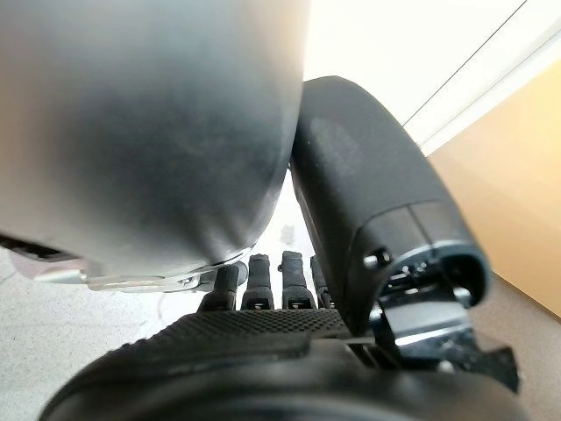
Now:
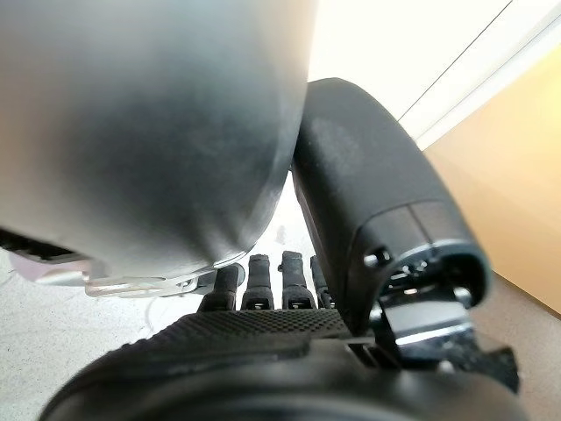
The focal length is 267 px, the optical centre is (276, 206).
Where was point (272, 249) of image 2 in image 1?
[273, 249]
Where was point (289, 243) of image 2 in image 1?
[294, 242]
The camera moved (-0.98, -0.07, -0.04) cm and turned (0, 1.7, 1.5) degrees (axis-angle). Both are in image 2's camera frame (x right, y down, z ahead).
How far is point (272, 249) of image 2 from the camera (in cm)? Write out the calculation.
In image 1: (273, 249)
Lens distortion: small
Corrected for the turn = (273, 249) rotated by (0, -1.7, -1.5) degrees = (266, 249)
Parallax in x = 266 - 272 = -6 px, too small to triangulate
Depth ~ 74.6 cm
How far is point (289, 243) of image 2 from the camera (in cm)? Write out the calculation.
In image 1: (294, 242)
Lens distortion: small
Corrected for the turn = (294, 242) rotated by (0, -1.7, -1.5) degrees = (287, 242)
Parallax in x = 287 - 289 = -2 px, too small to triangulate
Depth ~ 76.1 cm
